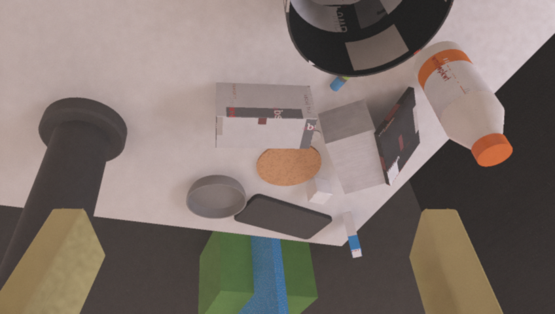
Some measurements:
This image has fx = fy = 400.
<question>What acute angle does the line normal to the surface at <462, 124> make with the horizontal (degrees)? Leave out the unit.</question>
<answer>27</answer>
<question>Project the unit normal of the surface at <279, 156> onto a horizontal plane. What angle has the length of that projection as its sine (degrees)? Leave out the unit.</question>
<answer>0</answer>
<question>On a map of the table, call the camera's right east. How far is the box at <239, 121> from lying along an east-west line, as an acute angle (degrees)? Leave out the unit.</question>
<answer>7</answer>
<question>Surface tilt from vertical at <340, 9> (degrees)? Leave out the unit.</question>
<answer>14</answer>
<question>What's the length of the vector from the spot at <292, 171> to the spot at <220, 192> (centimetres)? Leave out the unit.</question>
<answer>11.0</answer>
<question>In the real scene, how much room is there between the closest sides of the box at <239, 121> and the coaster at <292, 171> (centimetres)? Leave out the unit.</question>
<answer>4.5</answer>
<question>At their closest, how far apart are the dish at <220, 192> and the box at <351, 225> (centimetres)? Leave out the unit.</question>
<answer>17.0</answer>
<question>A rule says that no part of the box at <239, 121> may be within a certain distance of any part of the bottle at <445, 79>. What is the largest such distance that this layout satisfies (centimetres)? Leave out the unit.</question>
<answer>11.7</answer>
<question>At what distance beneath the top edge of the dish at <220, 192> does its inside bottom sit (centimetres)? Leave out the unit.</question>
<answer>1.5</answer>
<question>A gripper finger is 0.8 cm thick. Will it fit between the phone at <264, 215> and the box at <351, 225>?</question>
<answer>yes</answer>
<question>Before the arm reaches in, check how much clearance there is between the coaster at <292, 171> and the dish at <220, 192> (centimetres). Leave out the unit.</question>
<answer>2.9</answer>
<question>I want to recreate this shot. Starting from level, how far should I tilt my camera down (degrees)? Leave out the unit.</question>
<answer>41</answer>
